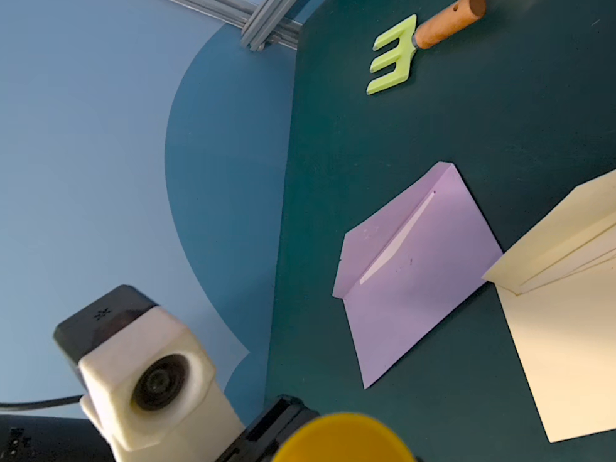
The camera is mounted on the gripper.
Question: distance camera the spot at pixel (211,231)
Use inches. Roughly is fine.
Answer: Approximately 28 inches.

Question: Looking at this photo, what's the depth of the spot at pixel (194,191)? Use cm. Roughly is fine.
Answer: Maybe 70 centimetres.

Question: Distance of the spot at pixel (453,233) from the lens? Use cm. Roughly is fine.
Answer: 38 centimetres, roughly.

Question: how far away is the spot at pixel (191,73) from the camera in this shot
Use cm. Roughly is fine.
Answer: Estimated at 72 centimetres.

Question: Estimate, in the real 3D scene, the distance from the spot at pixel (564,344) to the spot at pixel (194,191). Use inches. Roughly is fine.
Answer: Roughly 23 inches.

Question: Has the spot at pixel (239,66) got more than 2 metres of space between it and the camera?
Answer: No.

